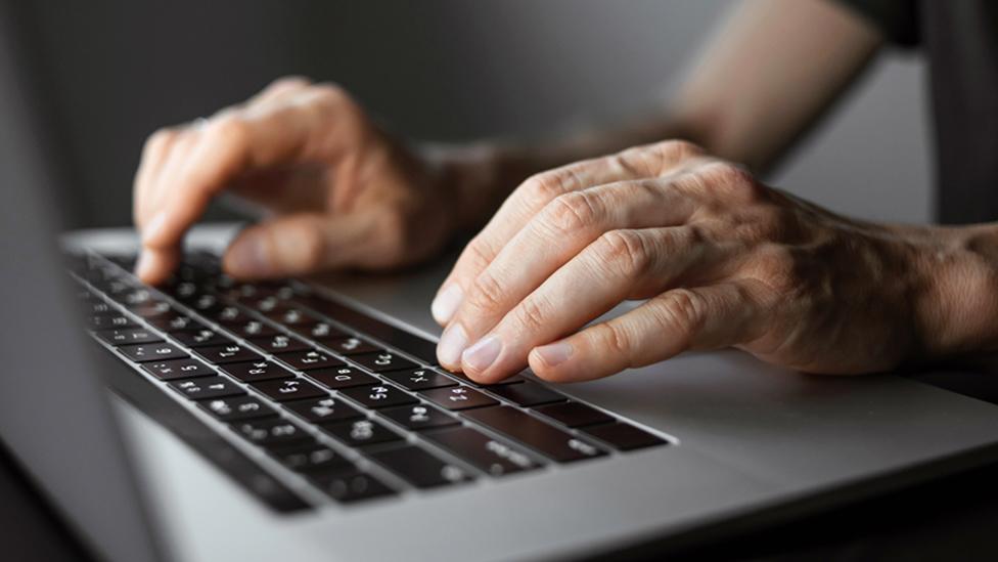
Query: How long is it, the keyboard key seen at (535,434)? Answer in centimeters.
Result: 4.3 cm
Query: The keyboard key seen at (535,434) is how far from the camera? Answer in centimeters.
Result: 48.2 cm
